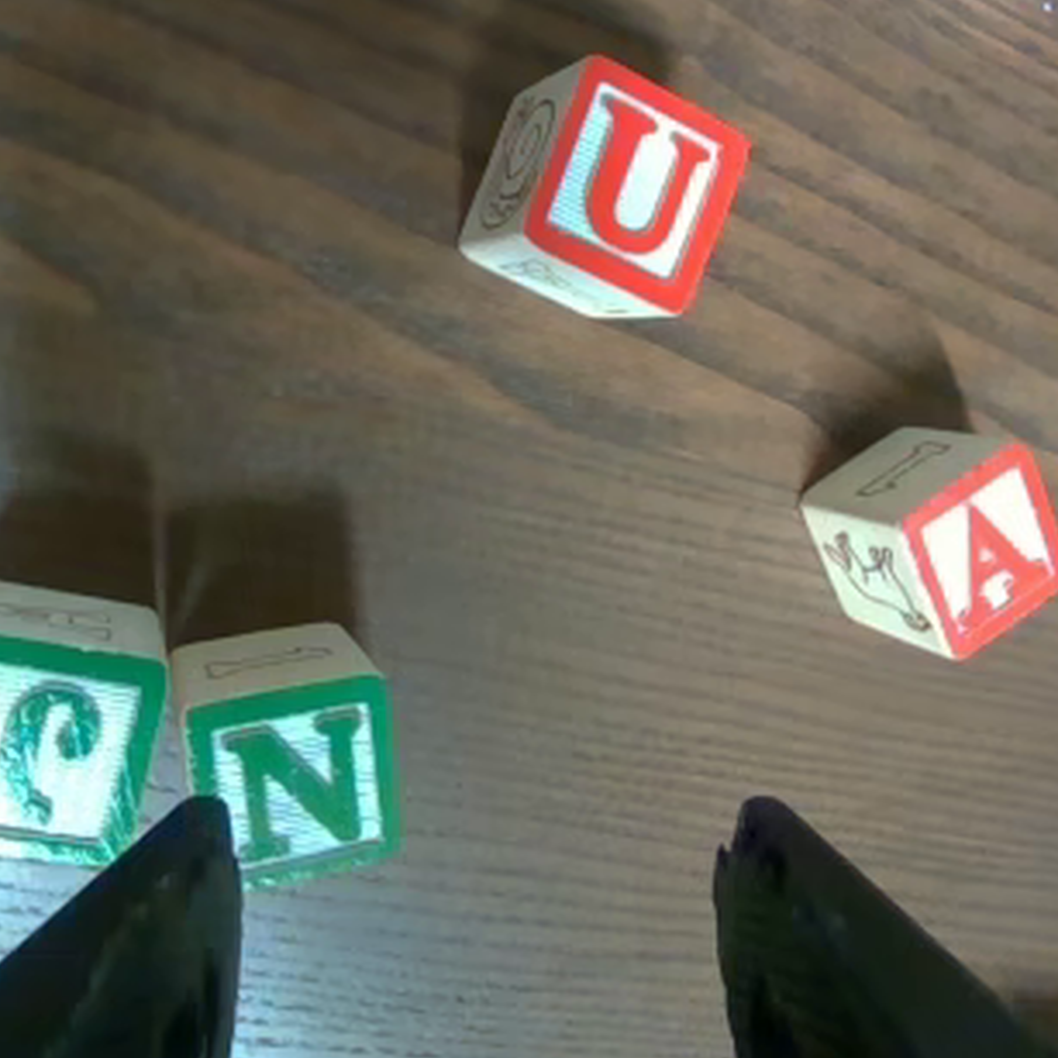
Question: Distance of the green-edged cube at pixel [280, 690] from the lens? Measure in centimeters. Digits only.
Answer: 16.0

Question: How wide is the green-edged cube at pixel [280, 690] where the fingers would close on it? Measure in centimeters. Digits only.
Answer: 2.8

